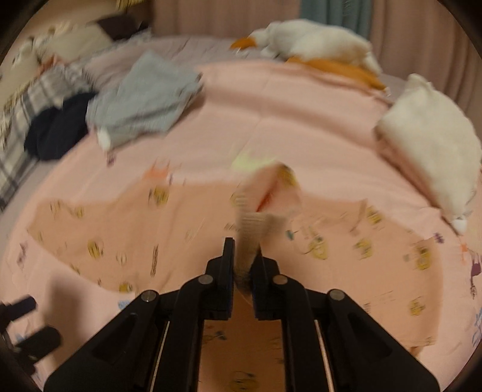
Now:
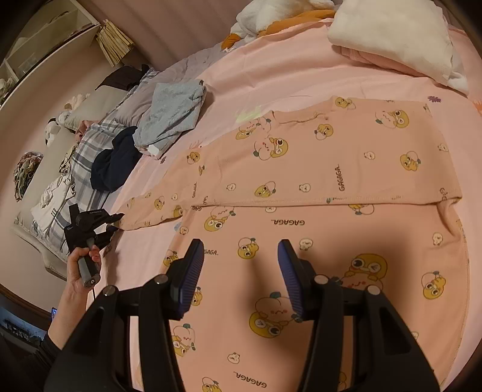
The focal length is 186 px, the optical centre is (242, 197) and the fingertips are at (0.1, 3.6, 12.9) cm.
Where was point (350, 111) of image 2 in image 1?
[378, 231]
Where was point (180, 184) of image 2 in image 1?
[132, 237]
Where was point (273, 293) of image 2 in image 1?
out of view
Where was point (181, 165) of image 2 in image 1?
[138, 202]
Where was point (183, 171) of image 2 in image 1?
[139, 215]
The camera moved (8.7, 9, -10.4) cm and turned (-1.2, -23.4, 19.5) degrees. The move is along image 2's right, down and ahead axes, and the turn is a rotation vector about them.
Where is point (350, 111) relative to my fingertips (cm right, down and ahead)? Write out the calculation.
In image 1: (378, 231)
Lens distortion: too large to triangulate
Depth ≈ 20.7 cm
Right of the camera ≈ 15.2 cm
Down from the camera ≈ -12.0 cm
Offset = (right, down, depth) - fingertips = (15.2, -12.0, 20.7) - (0.1, 3.6, 12.9) = (15.1, -15.6, 7.8) cm
If I closed now, would that point be between the fingertips? no
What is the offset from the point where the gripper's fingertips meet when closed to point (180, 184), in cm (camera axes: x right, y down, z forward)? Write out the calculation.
In image 1: (132, 237)
Lens distortion: too large to triangulate
Depth ≈ 31.8 cm
Right of the camera ≈ -11.0 cm
Down from the camera ≈ -2.3 cm
Offset = (right, down, depth) - fingertips = (-11.0, -2.3, 31.8) - (0.1, 3.6, 12.9) = (-11.1, -5.9, 18.9) cm
If I closed now, would that point be between the fingertips? no
